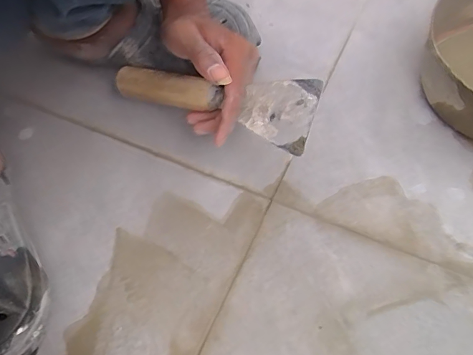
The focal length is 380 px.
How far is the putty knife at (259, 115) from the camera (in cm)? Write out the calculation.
Edge pixels: (114, 82), (320, 96)
Real span parallel to the image plane ≈ 20.0 cm
Apparent span = √((320 - 114)² + (96 - 82)²) = 206 px
Distance = focal length × real span / apparent span = 380 × 20.0 / 206 = 36.9 cm
